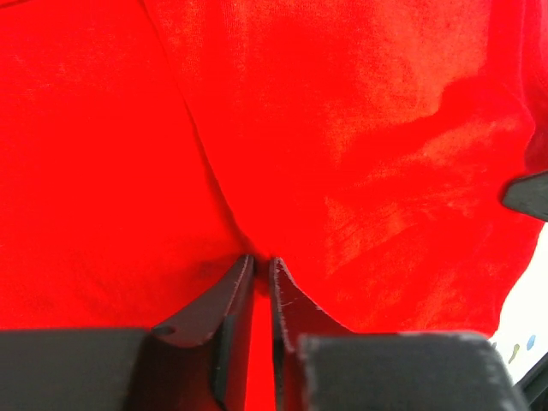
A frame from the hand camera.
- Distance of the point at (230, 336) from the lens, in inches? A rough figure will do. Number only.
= 3
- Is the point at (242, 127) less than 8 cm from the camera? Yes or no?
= no
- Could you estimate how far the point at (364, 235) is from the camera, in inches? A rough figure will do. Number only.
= 7
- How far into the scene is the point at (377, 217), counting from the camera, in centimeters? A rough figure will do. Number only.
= 17
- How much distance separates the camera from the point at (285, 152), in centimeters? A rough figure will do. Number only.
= 15
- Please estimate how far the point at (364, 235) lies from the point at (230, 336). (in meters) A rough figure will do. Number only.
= 0.12
